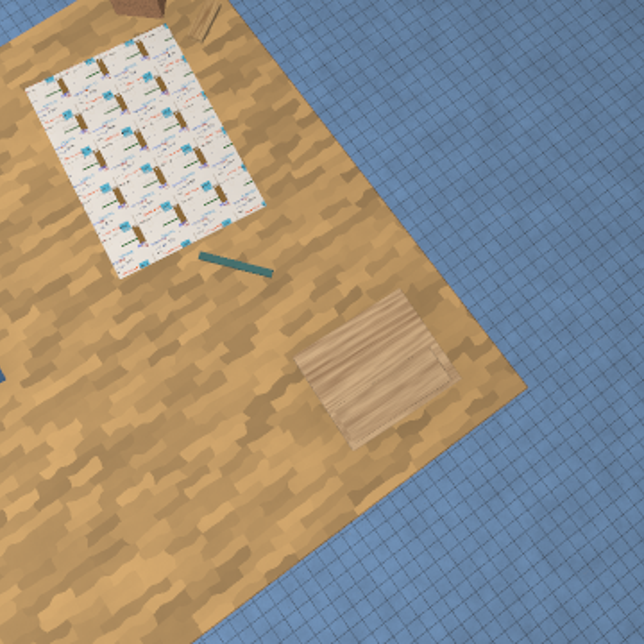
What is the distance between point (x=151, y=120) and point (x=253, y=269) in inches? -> 9.7
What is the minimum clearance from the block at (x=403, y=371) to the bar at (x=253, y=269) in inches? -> 4.0
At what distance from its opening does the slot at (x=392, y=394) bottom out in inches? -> 0.3
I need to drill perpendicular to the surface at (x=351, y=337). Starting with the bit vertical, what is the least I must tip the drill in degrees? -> 0
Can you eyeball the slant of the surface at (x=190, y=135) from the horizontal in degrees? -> 0
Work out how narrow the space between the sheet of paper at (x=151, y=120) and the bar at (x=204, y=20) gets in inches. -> 0.7
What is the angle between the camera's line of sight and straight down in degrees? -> 10
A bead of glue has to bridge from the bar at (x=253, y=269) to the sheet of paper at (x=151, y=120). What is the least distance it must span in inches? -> 0.6
